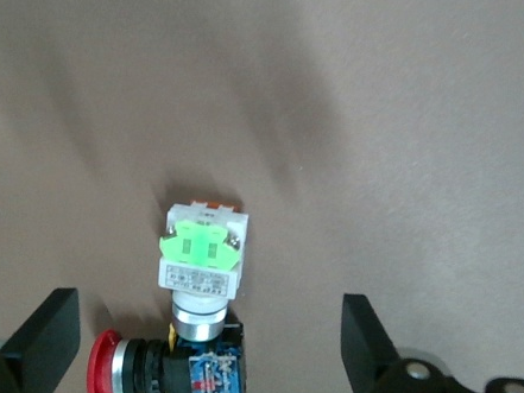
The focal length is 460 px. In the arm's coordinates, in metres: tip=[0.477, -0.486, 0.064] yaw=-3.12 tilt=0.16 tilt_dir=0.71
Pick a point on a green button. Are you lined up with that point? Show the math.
Green button: pixel (202, 267)
Going straight down, the gripper lands at: (228, 268)
Gap right in the image ~ -0.012 m
Gap up in the image ~ -0.001 m
Image right, in the arm's axes = (cos(yaw), sin(yaw)) = (cos(-3.12), sin(-3.12)) = (-1.000, -0.022)
Image up, in the arm's axes = (-sin(yaw), cos(yaw)) = (0.022, -1.000)
Move = gap right * image right + gap up * image up = -0.012 * (-1.000, -0.022) + (-0.001) * (0.022, -1.000) = (0.012, 0.001) m
Target = tip + move = (0.477, -0.486) + (0.012, 0.001) = (0.489, -0.485) m
Distance to move = sqrt(0.012**2 + 0.001**2) = 0.012 m
Lined up (within 0.02 m)? 0.012 < 0.02, so yes
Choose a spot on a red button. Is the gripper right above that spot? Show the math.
Red button: pixel (169, 374)
Going straight down, the gripper lands at: (228, 268)
Gap right in the image ~ -0.031 m
Gap up in the image ~ -0.060 m
Image right, in the arm's axes = (cos(yaw), sin(yaw)) = (cos(-3.12), sin(-3.12)) = (-1.000, -0.022)
Image up, in the arm's axes = (-sin(yaw), cos(yaw)) = (0.022, -1.000)
Move = gap right * image right + gap up * image up = -0.031 * (-1.000, -0.022) + (-0.060) * (0.022, -1.000) = (0.030, 0.061) m
Target = tip + move = (0.477, -0.486) + (0.030, 0.061) = (0.507, -0.425) m
Distance to move = sqrt(0.030**2 + 0.061**2) = 0.068 m
Lined up (within 0.02 m)? 0.068 >= 0.02, so no
